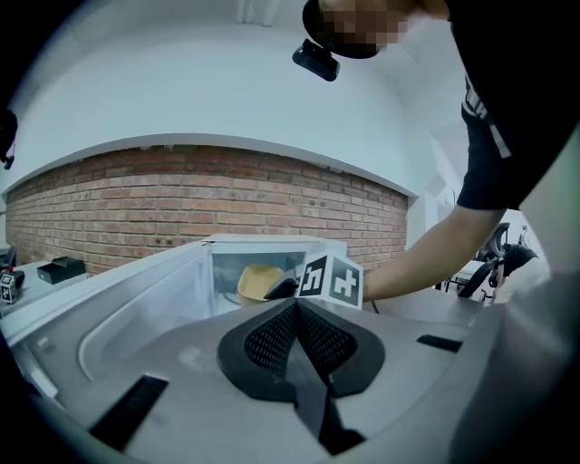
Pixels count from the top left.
the surface at (x=351, y=248) vs the surface at (x=208, y=185) depth delta: 0.299 m
depth excess of the surface at (x=358, y=242) over the surface at (x=313, y=261): 0.688 m
the surface at (x=194, y=236) distance from lens: 0.544 m
closest between the surface at (x=333, y=121) and the surface at (x=294, y=286): the surface at (x=294, y=286)
distance the surface at (x=313, y=261) to the surface at (x=194, y=236): 0.589 m
